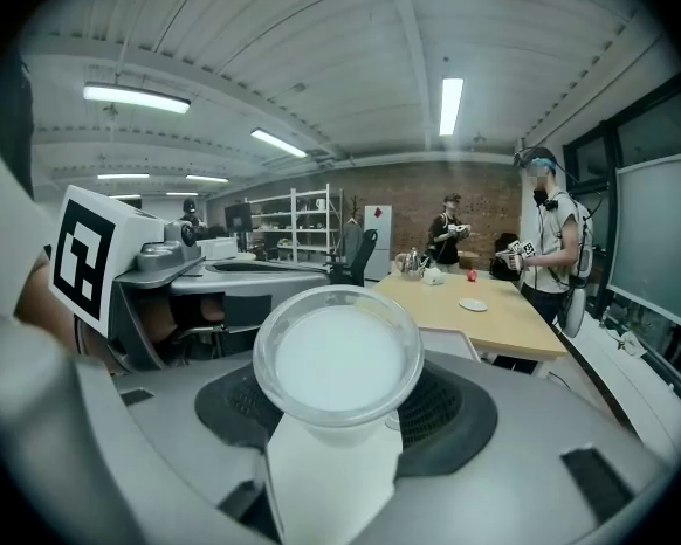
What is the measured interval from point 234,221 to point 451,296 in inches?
186.76

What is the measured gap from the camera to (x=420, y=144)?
112.48 inches

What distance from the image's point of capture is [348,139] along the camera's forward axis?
9.667ft

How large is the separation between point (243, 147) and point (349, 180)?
247.2 centimetres

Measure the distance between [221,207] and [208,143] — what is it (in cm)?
432.3

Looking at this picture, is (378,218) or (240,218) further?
(240,218)

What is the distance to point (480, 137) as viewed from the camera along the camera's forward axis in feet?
5.441

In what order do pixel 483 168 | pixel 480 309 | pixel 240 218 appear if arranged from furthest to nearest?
pixel 240 218
pixel 483 168
pixel 480 309

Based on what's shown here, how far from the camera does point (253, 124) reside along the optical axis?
7.158 feet

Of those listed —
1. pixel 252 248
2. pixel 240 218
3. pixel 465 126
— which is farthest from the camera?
pixel 252 248

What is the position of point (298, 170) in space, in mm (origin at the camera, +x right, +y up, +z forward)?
(-1067, 2583, 4016)

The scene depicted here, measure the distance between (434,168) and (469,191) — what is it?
81.7 centimetres

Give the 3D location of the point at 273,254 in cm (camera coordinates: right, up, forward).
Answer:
(-152.9, 40.2, 387.0)

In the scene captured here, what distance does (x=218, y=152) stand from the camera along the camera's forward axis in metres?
2.822

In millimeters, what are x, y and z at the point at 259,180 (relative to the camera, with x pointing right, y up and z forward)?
(-2602, 2885, 4925)

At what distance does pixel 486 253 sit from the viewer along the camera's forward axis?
2828mm

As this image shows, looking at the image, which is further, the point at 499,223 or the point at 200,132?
the point at 499,223

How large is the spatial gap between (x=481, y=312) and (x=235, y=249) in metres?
2.494

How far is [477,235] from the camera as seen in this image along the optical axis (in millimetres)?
2843

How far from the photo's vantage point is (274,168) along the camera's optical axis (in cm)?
385.6

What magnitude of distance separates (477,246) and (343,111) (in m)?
3.336

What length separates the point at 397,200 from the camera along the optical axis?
3445 millimetres

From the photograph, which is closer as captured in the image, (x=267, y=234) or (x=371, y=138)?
(x=371, y=138)
